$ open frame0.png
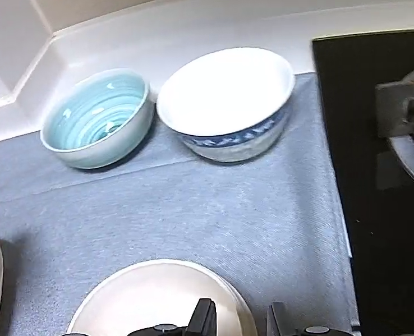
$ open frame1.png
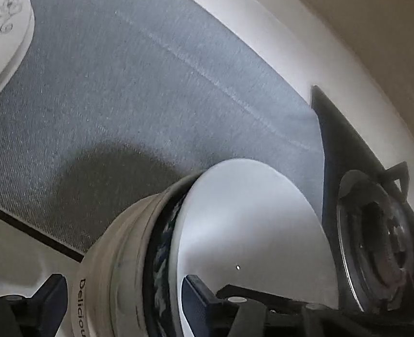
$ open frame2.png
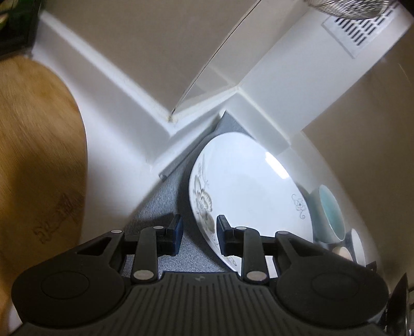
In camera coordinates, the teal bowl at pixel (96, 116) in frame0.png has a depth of 45 cm.
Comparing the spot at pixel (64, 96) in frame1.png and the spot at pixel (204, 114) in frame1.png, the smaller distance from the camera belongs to the spot at pixel (64, 96) in frame1.png.
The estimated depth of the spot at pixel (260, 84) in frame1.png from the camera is 39 cm.
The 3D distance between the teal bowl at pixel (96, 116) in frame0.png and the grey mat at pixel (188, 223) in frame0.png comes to 18 cm.
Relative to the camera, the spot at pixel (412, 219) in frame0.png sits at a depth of 28 cm.
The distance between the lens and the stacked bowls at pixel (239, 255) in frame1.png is 21 cm.
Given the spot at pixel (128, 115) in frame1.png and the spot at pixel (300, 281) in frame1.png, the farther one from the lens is the spot at pixel (128, 115) in frame1.png.
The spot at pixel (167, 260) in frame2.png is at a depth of 16 cm.
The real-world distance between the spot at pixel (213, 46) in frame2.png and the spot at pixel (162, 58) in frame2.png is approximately 5 cm.
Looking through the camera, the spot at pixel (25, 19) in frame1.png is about 18 cm away.
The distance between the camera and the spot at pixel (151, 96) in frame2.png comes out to 18 cm.
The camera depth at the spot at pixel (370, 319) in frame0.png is 25 cm.
